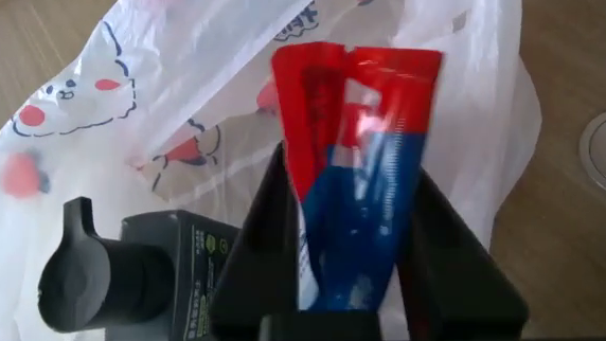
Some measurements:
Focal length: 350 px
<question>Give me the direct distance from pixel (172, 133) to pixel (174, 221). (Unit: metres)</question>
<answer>0.079</answer>
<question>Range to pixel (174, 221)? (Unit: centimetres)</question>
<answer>15.1</answer>
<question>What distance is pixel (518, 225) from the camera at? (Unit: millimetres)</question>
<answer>195</answer>
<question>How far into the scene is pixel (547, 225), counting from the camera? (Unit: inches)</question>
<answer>7.5</answer>
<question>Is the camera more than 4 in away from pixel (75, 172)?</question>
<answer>Yep</answer>
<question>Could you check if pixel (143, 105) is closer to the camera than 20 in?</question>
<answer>Yep</answer>
